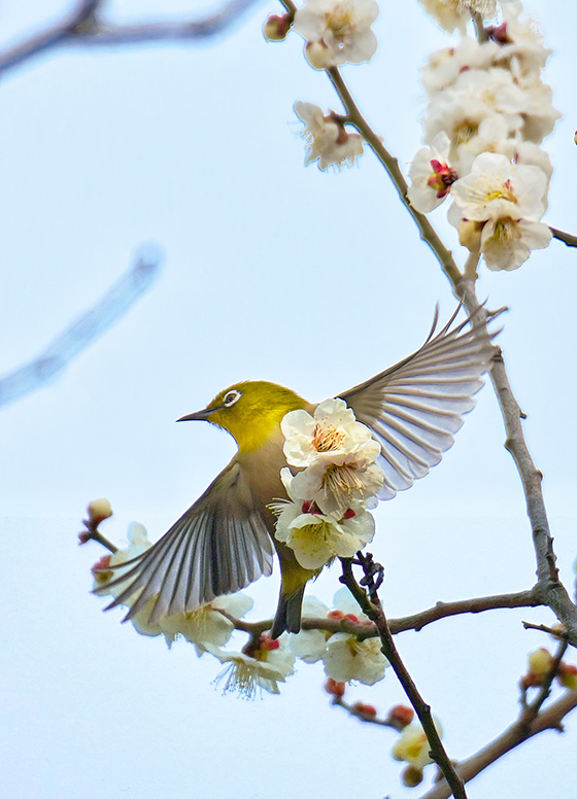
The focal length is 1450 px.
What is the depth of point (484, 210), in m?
0.502
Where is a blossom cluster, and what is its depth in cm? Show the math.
Location: (328, 485)
Edges: (321, 567), (332, 401)
Apparent size = sqrt((332 - 321)^2 + (567 - 401)^2) = 166 px
Real size ≈ 5.6 cm
Depth = focal length * real size / apparent size = 1450 * 5.6 / 166 = 48.9 cm
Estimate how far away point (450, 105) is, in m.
0.513
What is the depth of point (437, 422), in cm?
63.6
